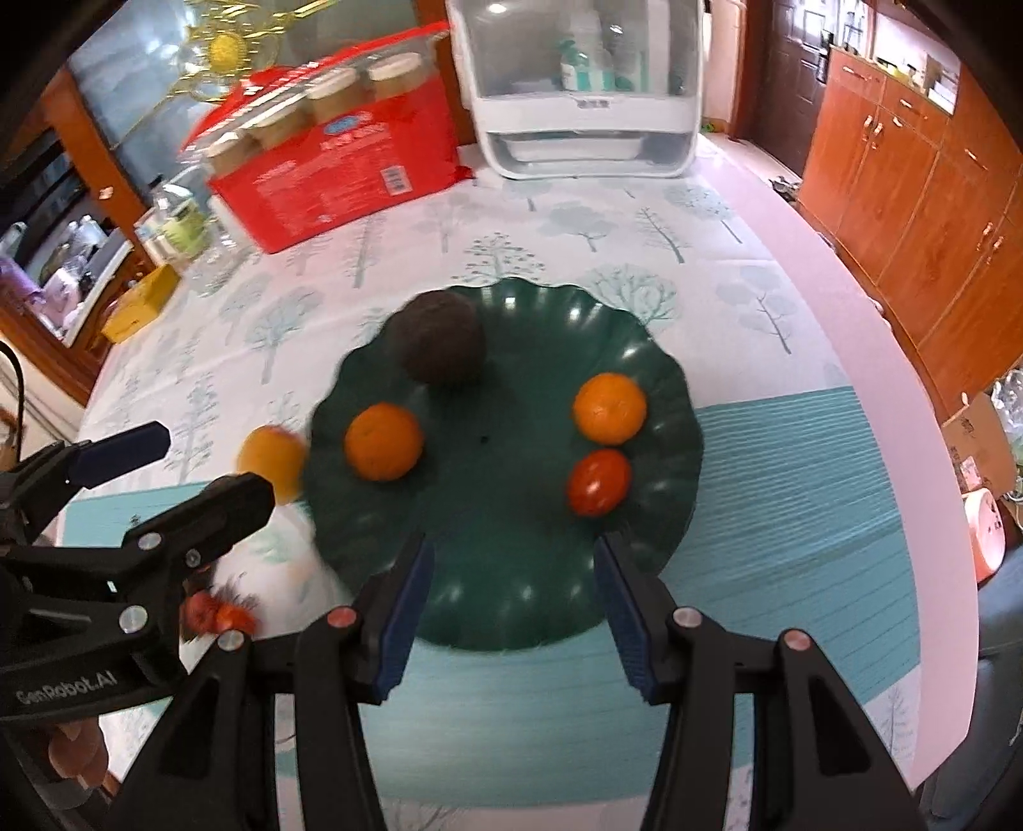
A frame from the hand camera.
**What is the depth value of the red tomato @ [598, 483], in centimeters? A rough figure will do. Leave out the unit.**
19

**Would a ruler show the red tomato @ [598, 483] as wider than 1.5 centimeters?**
Yes

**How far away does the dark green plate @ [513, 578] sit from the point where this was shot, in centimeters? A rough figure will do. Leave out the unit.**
20

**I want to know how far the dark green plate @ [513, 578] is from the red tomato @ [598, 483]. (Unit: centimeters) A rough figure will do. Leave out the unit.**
7

